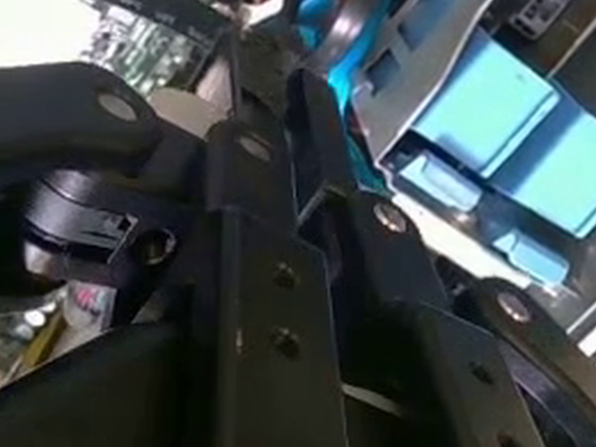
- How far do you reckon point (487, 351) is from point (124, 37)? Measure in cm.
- approx 25.6cm
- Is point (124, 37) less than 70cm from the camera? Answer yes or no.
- Yes.
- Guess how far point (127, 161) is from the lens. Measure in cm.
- The camera is 10.5cm from point (127, 161).
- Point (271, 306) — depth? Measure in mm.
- The depth is 88mm.
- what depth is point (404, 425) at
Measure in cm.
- I'd say 9.2cm.
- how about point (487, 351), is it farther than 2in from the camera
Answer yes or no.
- Yes.
